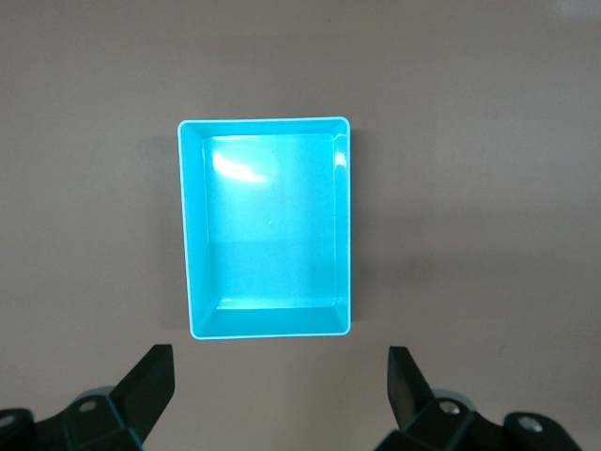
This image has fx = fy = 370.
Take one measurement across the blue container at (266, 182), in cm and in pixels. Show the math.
Actual size ≈ 32.5 cm
Opposite edges: (264, 119), (268, 336)
Size in the image = √((268 - 264)² + (336 - 119)²) = 217 px
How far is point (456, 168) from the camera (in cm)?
62.4
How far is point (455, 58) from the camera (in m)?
0.600
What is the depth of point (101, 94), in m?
0.589
